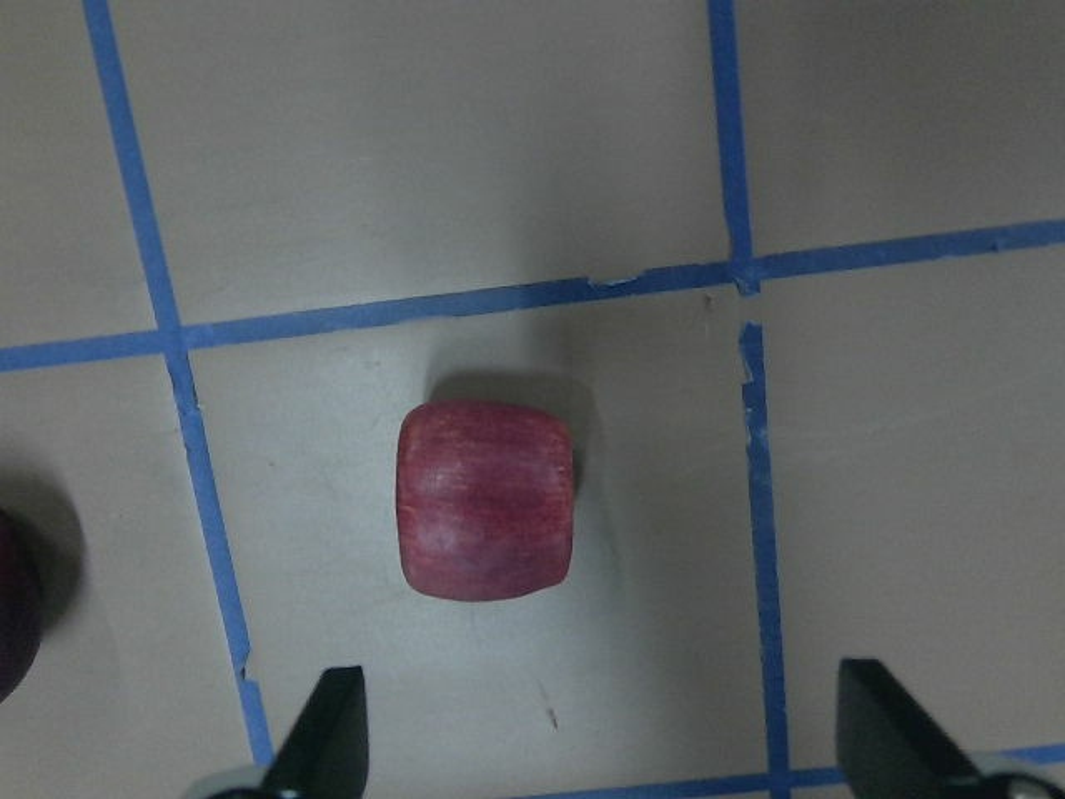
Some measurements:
Ignore everything else; how wide is the red blocky apple at (483, 466)? (Unit: centimetres) -> around 6.3 centimeters
